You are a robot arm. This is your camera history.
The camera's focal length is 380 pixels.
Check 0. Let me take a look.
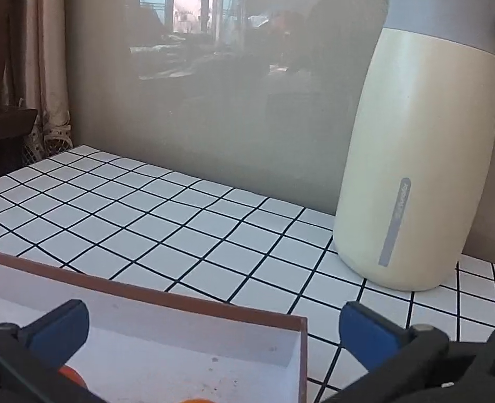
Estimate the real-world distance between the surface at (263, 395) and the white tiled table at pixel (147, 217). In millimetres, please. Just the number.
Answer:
243
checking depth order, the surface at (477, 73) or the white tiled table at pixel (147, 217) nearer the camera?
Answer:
surface at (477, 73)
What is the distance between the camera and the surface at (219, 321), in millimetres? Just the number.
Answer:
230
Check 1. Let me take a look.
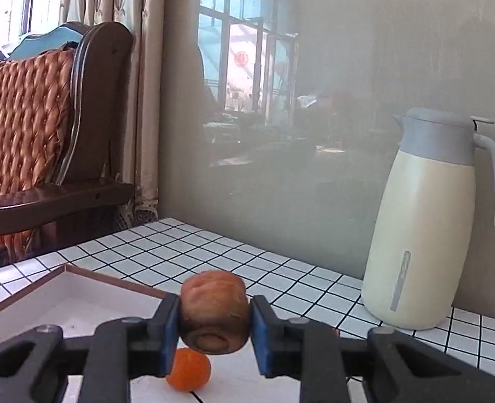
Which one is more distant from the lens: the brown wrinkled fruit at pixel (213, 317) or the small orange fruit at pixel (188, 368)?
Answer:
small orange fruit
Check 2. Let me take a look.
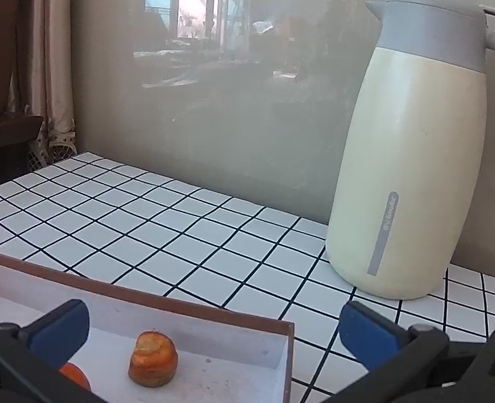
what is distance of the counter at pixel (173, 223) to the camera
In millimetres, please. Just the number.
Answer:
433
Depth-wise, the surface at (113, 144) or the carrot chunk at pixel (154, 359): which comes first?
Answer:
carrot chunk at pixel (154, 359)
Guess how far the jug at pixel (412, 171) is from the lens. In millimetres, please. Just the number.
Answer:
293
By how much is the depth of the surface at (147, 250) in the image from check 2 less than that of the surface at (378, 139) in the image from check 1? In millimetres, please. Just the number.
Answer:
200
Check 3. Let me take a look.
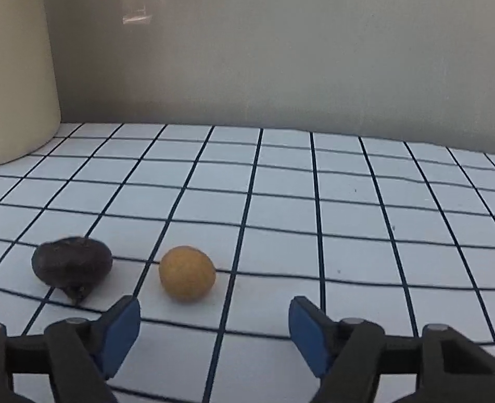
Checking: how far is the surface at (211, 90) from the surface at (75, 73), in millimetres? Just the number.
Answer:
157
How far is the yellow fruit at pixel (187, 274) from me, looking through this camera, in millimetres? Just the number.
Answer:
175
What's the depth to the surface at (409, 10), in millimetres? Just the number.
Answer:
316
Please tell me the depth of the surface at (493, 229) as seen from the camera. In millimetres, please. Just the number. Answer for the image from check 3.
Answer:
240
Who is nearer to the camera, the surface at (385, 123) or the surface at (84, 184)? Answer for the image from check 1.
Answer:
surface at (385, 123)
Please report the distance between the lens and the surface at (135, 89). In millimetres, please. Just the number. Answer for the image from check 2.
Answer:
571
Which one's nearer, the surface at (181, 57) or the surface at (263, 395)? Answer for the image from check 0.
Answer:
surface at (263, 395)
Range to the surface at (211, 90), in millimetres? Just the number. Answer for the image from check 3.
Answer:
383
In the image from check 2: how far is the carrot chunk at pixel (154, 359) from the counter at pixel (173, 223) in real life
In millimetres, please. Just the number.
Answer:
223
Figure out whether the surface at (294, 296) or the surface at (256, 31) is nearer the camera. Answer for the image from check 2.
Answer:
surface at (294, 296)
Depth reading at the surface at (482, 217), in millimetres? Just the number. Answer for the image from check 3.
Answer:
254
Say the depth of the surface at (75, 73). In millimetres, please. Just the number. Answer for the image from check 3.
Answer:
385
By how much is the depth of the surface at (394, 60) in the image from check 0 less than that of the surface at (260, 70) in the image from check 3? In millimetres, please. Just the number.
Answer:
91
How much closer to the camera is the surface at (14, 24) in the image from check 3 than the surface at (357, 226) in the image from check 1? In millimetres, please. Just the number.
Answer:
359
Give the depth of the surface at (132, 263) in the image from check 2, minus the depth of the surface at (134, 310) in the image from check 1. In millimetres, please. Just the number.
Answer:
-66
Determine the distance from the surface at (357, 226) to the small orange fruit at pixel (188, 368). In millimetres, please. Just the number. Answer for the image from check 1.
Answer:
394
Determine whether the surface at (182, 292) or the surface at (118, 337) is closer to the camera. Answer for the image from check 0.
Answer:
surface at (118, 337)
